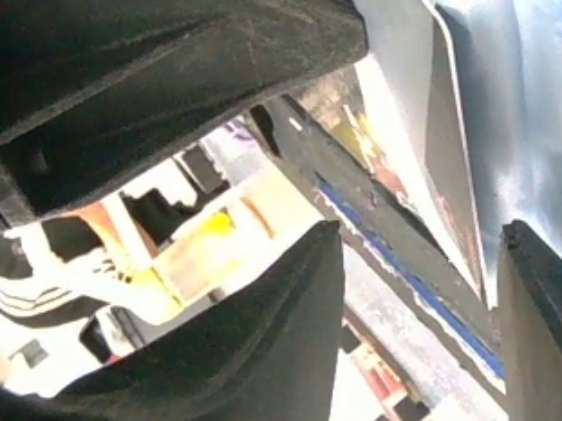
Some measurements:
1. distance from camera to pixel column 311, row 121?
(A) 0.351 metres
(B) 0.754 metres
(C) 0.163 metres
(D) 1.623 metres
A
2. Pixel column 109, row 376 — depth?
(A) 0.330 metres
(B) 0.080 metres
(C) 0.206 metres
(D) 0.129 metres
B
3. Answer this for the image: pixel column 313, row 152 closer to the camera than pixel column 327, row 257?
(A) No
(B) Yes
A
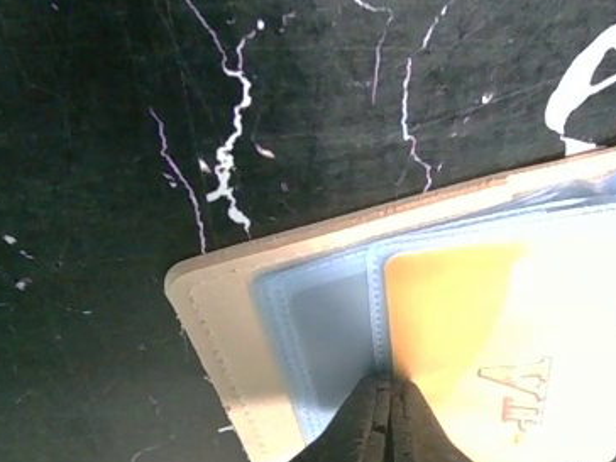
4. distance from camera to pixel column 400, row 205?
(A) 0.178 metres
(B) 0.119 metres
B
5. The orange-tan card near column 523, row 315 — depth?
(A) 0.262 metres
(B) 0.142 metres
B
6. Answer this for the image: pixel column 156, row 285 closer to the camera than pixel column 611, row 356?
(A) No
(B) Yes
B
